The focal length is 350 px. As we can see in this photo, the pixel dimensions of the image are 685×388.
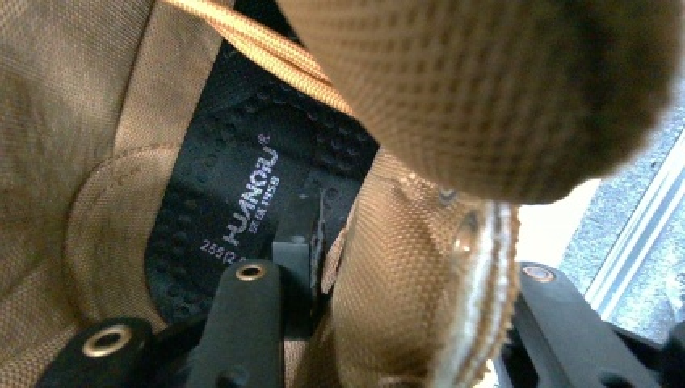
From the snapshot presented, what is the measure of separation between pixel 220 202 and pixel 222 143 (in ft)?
0.10

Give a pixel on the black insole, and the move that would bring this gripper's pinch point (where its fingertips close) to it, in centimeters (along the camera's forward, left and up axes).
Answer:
(244, 194), offset (6.9, 5.9, 0.6)

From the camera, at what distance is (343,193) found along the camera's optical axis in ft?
0.61

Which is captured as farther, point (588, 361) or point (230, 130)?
point (230, 130)

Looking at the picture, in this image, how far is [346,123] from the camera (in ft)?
0.59

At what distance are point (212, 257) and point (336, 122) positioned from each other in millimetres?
96

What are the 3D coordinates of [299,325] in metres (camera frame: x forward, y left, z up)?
(0.077, 0.009, -0.029)

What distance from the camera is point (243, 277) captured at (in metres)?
0.07

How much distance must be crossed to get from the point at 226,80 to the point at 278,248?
131 millimetres

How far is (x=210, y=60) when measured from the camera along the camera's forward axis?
6.91 inches

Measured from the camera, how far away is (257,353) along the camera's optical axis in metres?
0.05

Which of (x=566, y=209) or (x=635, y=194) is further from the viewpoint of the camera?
(x=635, y=194)

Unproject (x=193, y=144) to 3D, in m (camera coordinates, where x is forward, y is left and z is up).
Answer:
(0.179, 0.076, 0.025)

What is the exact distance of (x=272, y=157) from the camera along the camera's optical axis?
0.18 m

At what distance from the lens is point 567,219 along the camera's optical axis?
0.21 meters

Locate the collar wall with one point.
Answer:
[404, 283]

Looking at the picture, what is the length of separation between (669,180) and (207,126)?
1.06 m

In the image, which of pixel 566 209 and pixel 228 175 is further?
pixel 566 209

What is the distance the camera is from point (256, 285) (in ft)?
0.22
